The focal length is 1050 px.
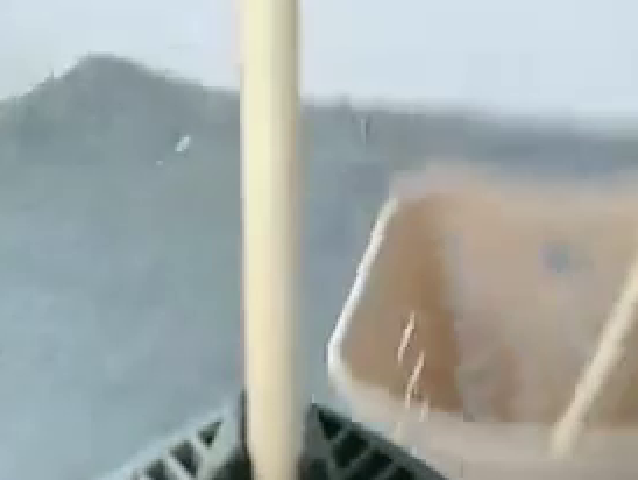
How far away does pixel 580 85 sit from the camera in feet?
1.817

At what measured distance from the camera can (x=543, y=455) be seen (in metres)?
0.235

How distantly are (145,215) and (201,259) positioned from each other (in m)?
0.046

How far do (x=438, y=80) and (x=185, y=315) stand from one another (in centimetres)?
22.7

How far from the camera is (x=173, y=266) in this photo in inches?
18.18

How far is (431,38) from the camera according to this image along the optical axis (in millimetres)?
568

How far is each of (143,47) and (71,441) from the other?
32.4cm

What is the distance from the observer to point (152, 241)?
47.6 cm

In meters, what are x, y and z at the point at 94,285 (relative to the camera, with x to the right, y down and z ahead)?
(-0.099, 0.020, 0.465)

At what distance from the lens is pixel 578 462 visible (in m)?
0.234

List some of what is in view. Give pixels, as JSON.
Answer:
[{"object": "beige basket", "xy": [492, 327]}]

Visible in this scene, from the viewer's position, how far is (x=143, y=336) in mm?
436

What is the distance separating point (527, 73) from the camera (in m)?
0.561

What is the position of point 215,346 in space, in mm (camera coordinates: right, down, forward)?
(-42, 43, 424)

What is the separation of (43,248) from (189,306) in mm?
90
